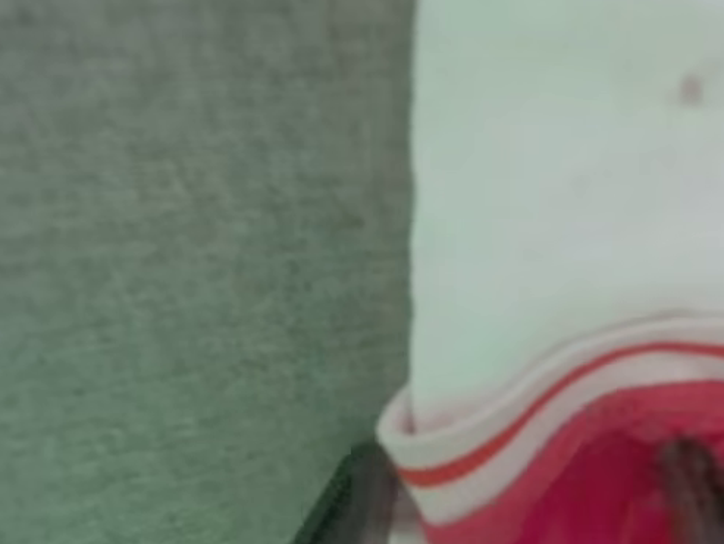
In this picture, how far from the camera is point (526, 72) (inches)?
3.4 in
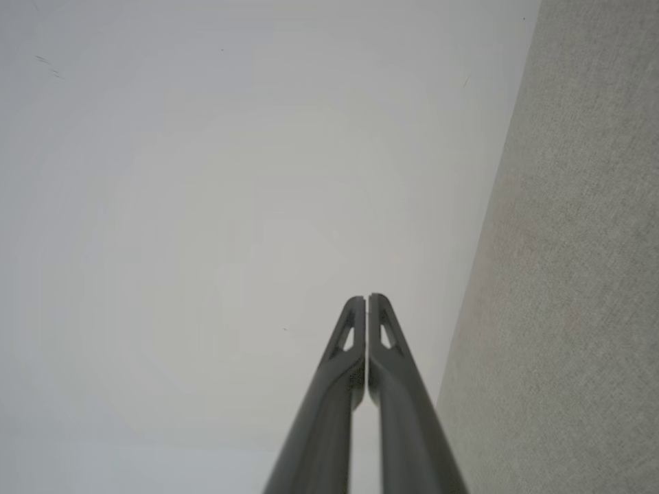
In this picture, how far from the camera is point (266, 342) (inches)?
27.0 in
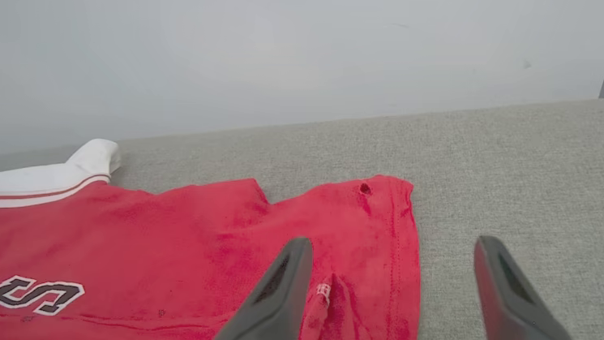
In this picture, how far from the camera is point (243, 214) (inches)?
11.1 in
